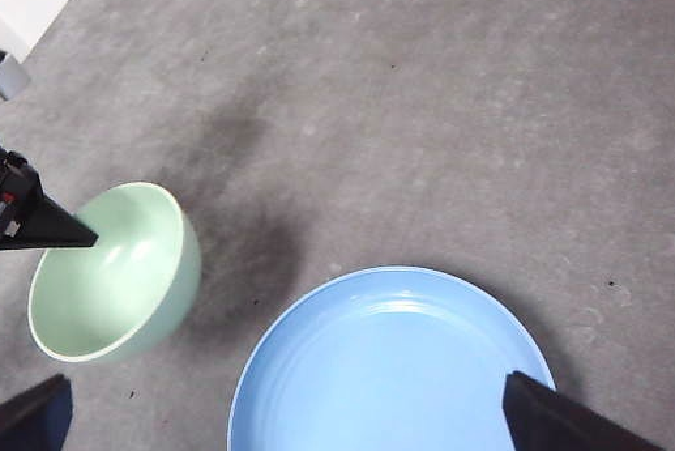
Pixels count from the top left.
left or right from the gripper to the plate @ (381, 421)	right
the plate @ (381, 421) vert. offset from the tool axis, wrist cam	0.16 m down
